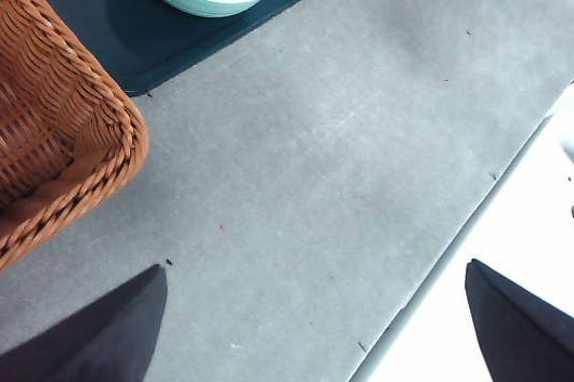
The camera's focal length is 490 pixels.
Query: How far forward along the approach axis does the wicker basket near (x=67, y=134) sit relative to the gripper's fingertips? (in mm)
Result: 198 millimeters
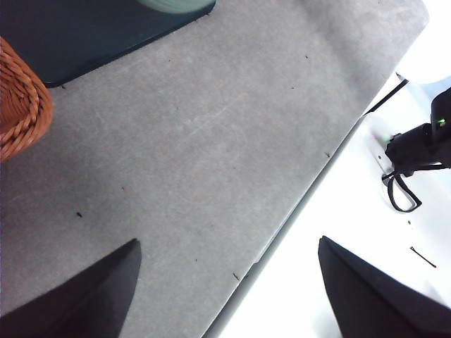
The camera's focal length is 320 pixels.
Query: How far forward along the approach axis does the wicker basket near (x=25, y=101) sit relative to the gripper's fingertips? (in mm)
Result: 125 millimeters
